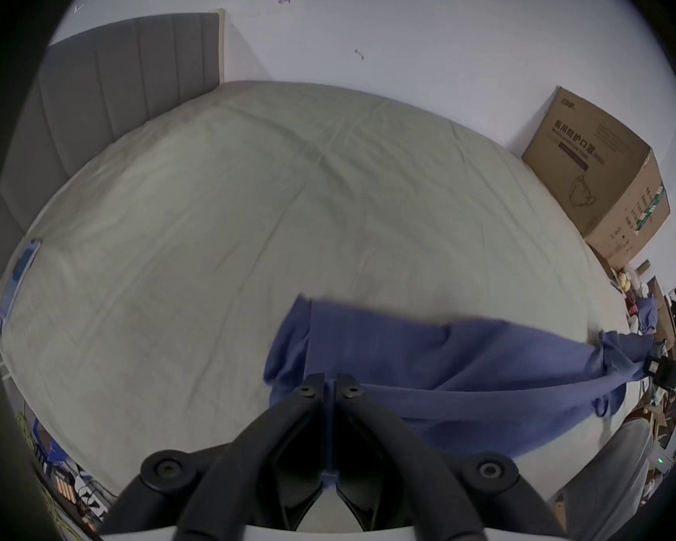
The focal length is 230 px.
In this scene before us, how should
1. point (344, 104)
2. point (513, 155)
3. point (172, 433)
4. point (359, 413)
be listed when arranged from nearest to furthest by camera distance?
1. point (359, 413)
2. point (172, 433)
3. point (344, 104)
4. point (513, 155)

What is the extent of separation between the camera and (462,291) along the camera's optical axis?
0.22 m

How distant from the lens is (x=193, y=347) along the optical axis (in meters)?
0.14

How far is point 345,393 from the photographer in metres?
0.09

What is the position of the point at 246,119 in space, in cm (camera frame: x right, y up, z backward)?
(-19.0, 32.4, -39.2)

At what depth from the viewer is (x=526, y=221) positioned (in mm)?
371

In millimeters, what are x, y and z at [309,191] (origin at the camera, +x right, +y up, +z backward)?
(-34, 97, -268)

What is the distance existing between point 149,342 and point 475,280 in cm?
33.1

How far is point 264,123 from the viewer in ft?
1.26

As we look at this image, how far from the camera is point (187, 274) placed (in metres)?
0.18

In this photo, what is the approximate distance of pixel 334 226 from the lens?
24.0cm

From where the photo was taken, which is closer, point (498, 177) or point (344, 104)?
point (498, 177)

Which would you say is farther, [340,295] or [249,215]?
[249,215]

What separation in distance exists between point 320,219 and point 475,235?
22.1cm

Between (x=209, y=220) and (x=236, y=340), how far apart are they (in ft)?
0.45

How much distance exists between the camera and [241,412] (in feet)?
0.41

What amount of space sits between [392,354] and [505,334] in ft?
0.41

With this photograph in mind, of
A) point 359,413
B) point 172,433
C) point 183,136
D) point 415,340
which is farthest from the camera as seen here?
point 183,136

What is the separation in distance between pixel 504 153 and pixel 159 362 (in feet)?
3.94

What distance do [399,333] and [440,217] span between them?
19.1cm

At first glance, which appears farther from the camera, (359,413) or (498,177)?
(498,177)

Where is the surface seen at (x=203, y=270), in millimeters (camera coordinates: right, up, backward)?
(-120, 1, -181)

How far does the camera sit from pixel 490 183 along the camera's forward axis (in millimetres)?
424
